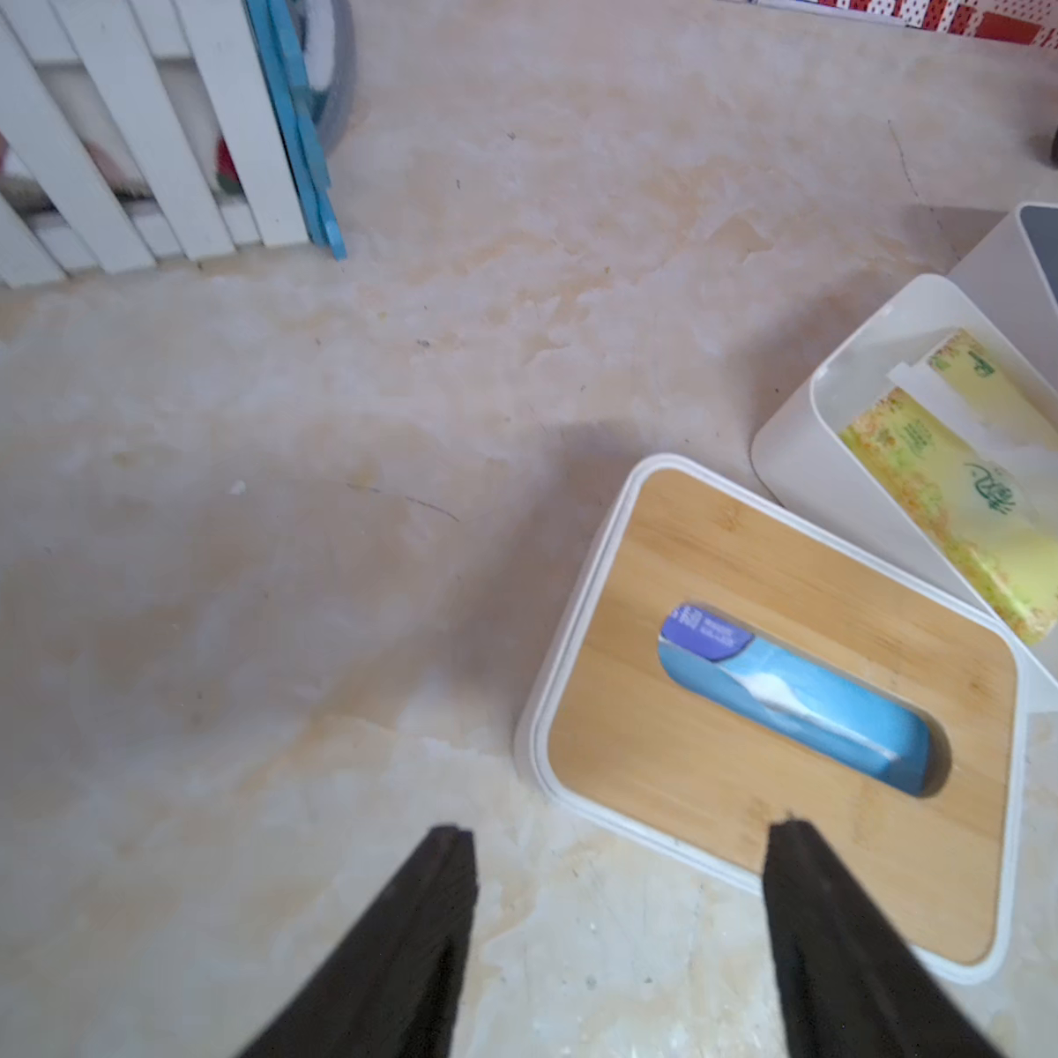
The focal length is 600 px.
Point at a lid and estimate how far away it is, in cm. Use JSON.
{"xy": [673, 762], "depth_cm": 19.5}
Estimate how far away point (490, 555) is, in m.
0.261
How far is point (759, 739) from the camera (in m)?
0.205
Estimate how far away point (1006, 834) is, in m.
0.218
